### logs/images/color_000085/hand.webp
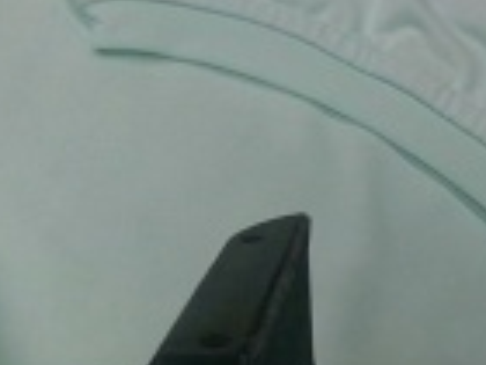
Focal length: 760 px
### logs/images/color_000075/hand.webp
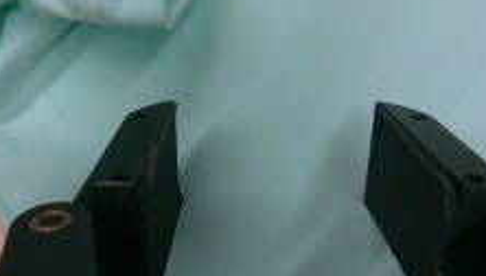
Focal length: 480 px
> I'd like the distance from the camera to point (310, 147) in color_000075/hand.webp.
0.099 metres.
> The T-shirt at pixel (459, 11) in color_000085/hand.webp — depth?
0.166 metres.
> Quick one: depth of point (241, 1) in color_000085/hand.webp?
0.178 metres.
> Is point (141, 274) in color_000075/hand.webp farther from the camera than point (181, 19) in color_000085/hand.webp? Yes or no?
No.
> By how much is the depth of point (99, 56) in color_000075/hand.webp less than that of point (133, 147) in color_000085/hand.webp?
0.057 metres.
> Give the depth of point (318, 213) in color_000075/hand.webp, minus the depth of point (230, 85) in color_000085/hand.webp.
-0.073 metres.
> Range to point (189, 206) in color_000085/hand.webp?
0.153 metres.
